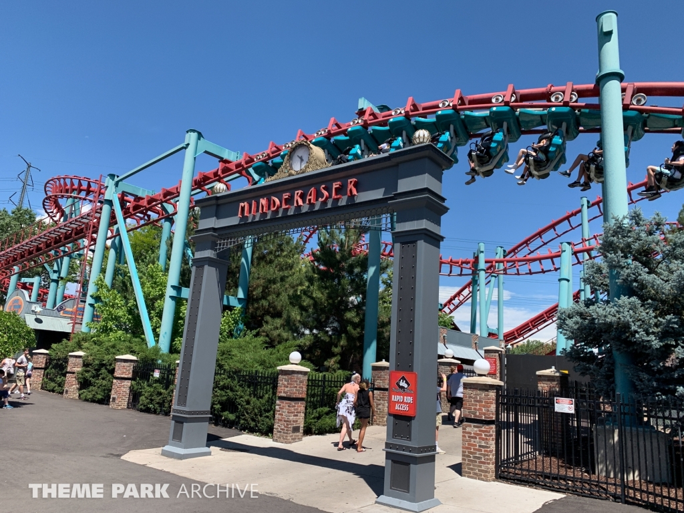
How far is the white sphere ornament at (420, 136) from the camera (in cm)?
741.0
